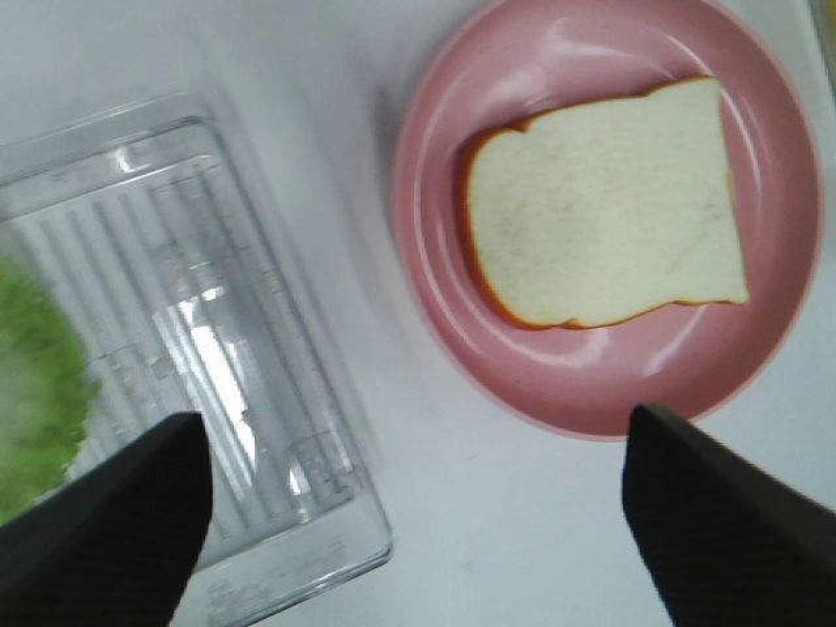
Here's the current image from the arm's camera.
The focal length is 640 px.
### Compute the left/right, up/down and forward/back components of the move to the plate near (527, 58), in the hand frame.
0.055 m right / 0.064 m up / 0.216 m forward

